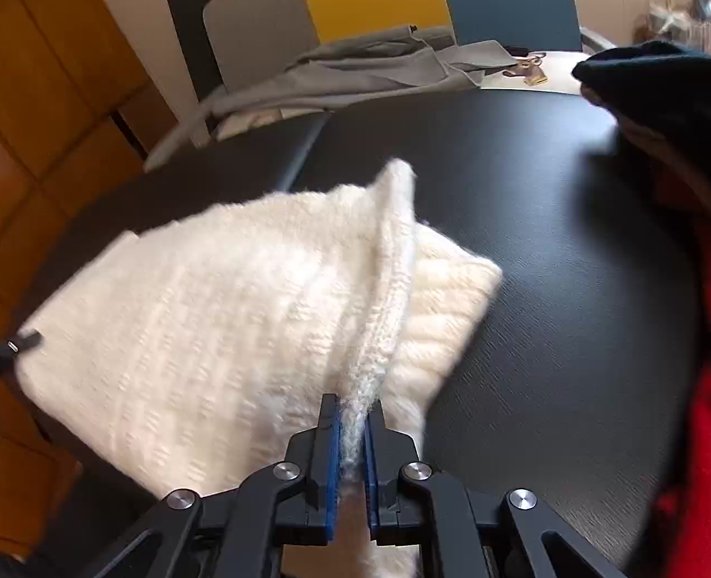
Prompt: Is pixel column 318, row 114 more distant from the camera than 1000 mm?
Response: No

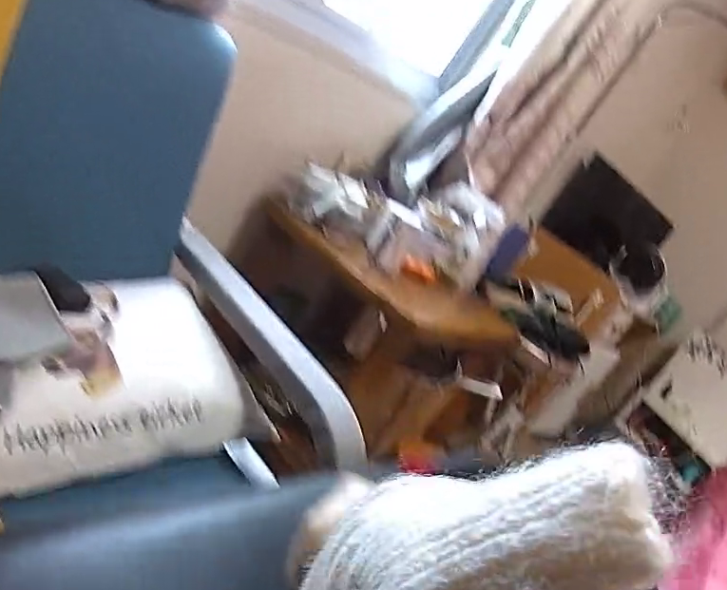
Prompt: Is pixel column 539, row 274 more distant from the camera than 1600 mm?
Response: Yes

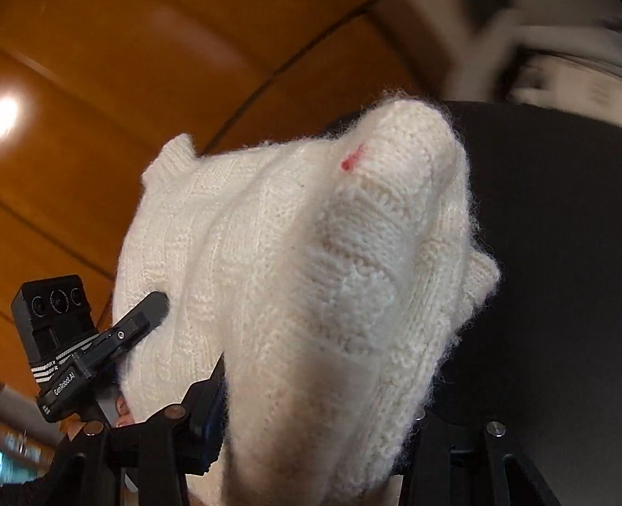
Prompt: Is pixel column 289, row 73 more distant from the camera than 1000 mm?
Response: No

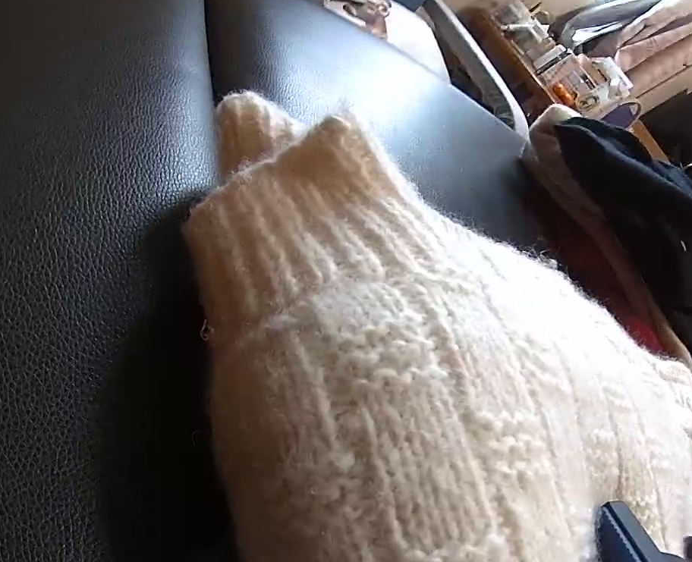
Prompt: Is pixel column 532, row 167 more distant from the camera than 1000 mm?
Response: No

